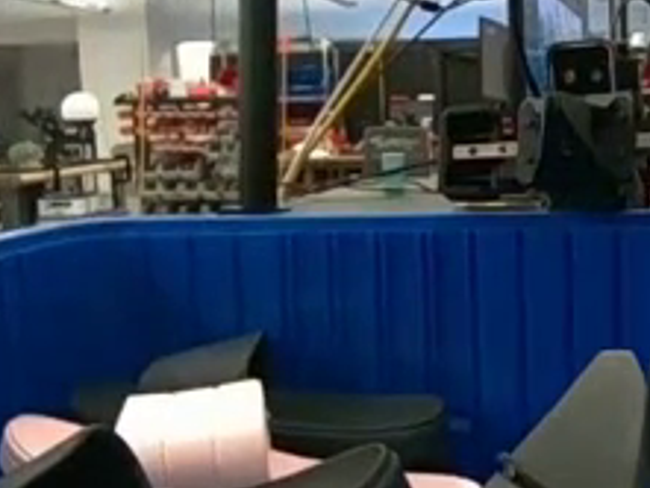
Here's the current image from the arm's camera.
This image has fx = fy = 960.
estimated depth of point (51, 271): 65.1 centimeters
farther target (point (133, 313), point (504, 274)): point (133, 313)
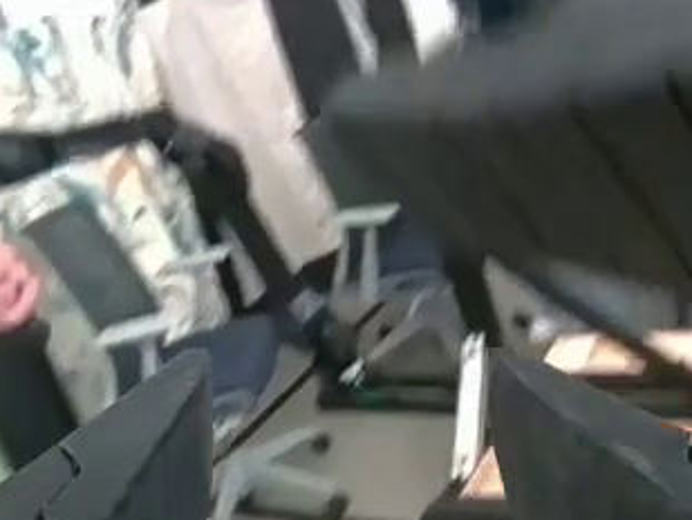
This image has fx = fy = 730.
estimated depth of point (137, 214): 275.7 centimeters
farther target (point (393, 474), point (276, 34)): point (276, 34)
